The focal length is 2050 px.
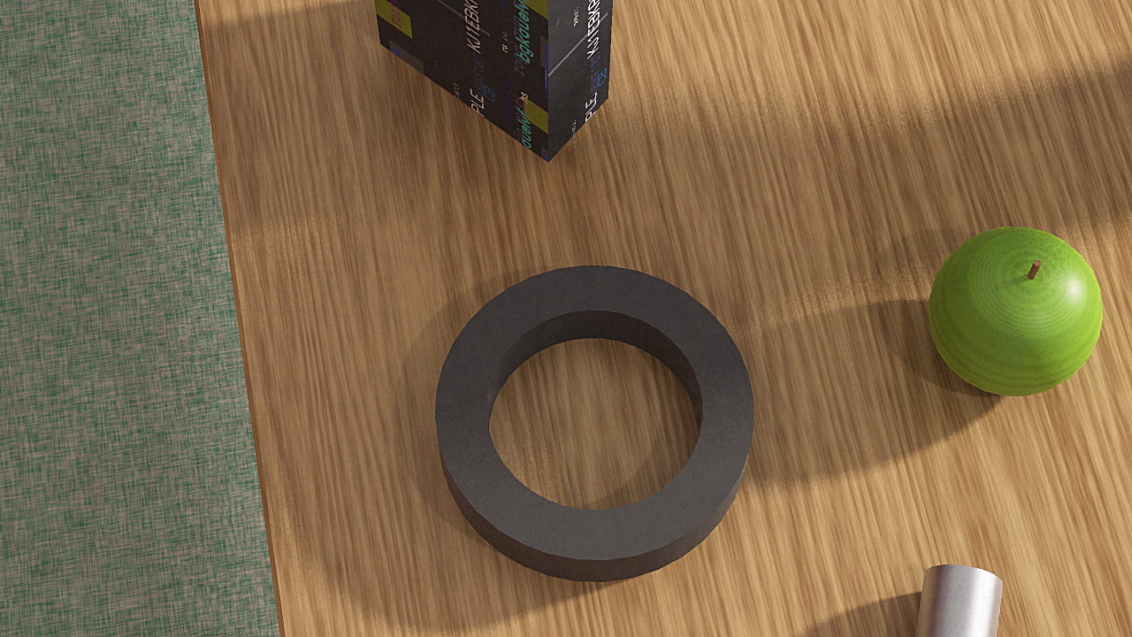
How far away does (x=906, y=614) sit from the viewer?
713 millimetres

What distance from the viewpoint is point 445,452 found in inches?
28.02

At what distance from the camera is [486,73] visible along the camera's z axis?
76.5 centimetres

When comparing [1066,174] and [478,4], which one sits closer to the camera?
[478,4]

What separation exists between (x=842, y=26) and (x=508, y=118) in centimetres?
14.2

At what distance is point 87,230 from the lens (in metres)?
1.56

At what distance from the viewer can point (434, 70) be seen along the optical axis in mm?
794

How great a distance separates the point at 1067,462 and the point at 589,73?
225 mm

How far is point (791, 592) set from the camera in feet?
2.35

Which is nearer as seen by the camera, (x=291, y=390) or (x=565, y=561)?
(x=565, y=561)

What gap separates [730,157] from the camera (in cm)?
79.1

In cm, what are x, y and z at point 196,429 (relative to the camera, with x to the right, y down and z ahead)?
(-26.9, 8.1, 149.5)

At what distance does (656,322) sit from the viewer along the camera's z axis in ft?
2.41

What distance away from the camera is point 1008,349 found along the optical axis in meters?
0.71

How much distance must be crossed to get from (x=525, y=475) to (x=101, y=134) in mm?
955

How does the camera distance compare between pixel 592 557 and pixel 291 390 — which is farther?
pixel 291 390

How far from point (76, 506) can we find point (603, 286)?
32.63 inches

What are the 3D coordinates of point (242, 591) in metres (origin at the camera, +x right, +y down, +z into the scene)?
(-0.228, 0.192, 1.443)

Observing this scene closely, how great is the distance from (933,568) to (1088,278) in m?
0.12

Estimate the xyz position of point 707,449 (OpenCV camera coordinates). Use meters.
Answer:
(0.049, 0.046, 0.713)

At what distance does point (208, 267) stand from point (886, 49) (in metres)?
0.84
